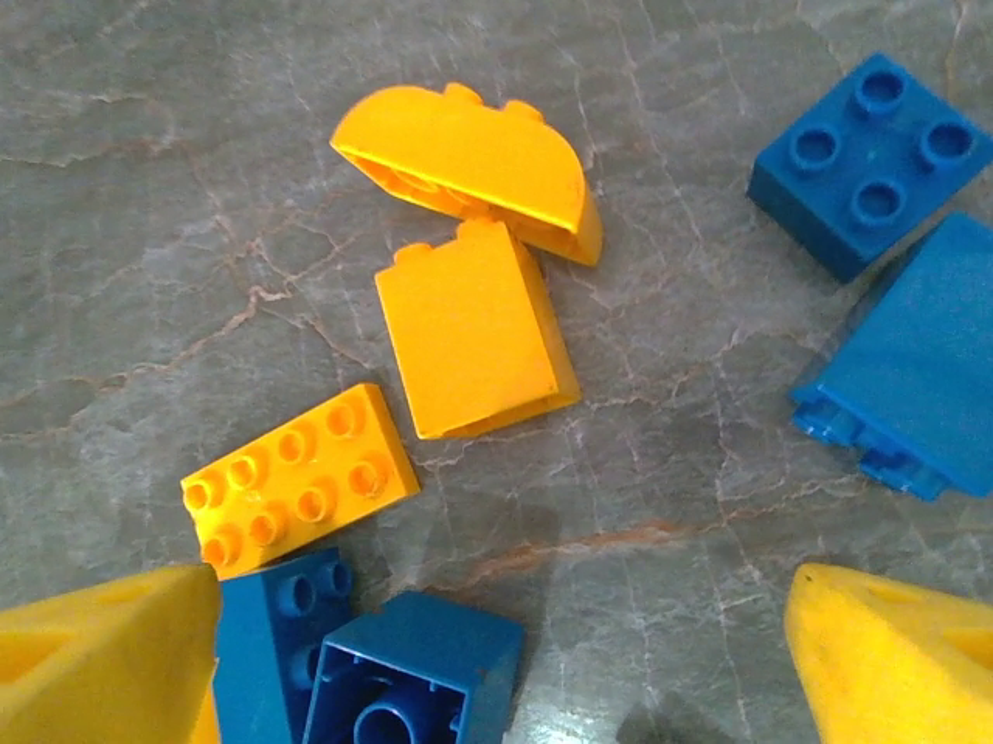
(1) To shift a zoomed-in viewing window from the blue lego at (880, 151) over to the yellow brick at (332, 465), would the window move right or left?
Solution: left
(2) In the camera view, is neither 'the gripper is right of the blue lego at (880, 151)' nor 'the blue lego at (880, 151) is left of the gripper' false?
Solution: no
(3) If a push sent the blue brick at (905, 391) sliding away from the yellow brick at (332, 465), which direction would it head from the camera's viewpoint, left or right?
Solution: right
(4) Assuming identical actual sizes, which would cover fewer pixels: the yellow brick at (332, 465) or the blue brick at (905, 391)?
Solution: the yellow brick
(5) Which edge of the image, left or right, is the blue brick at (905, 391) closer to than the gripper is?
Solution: right
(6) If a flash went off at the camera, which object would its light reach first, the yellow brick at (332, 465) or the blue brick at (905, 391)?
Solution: the blue brick
